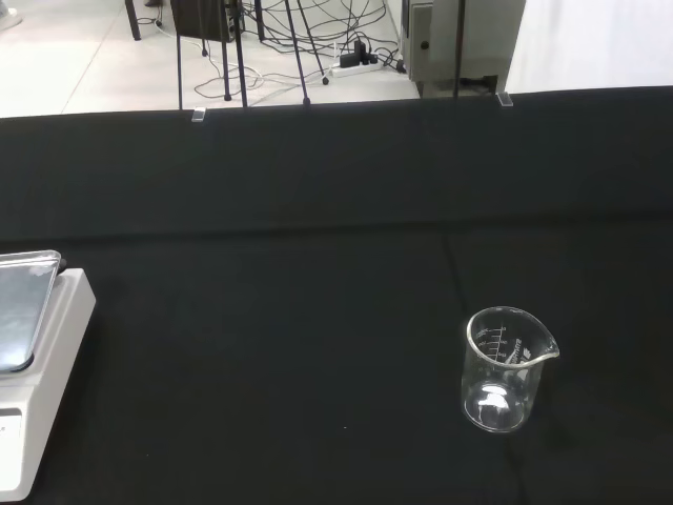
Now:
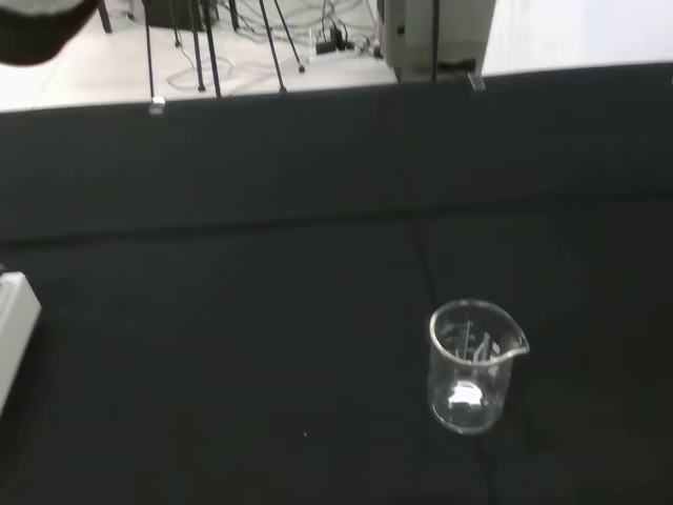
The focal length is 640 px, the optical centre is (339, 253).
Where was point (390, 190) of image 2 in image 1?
[422, 202]
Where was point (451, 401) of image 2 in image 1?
[481, 404]
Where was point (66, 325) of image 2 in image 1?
[119, 320]
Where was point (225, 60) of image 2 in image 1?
[251, 70]
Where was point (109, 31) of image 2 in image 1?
[138, 38]
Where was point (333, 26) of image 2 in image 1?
[357, 39]
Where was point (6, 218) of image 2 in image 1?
[60, 218]
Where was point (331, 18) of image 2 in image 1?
[355, 31]
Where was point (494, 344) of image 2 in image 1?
[525, 349]
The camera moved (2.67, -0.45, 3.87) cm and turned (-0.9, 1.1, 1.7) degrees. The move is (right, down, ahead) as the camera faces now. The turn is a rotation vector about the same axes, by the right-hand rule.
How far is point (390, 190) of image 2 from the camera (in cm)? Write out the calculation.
Same point in image 1: (422, 202)
Lens distortion: small
With the camera's turn undone = (422, 202) rotated by (0.9, -1.1, -1.7) degrees = (408, 190)
Shift in x = 408 − 390 = 18 px
Pixels from centre = 408 − 339 = 69 px
Depth = (focal length × move right − pixels from centre × move ahead) / shift = (640 × 2.67 − 69 × 3.87) / 18 = (1708.8 − 267.03) / 18 = 1441.77 / 18 = 80.1 cm
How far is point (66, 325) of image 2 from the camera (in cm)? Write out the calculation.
Same point in image 1: (119, 320)
Lens distortion: small
With the camera's turn undone = (119, 320) rotated by (0.9, -1.1, -1.7) degrees = (107, 317)
Shift in x = 107 − 66 = 41 px
Pixels from centre = 107 − 339 = -232 px
Depth = (focal length × move right − pixels from centre × move ahead) / shift = (640 × 2.67 − (-232) × 3.87) / 41 = (1708.8 − (-897.84)) / 41 = 2606.64 / 41 = 63.6 cm
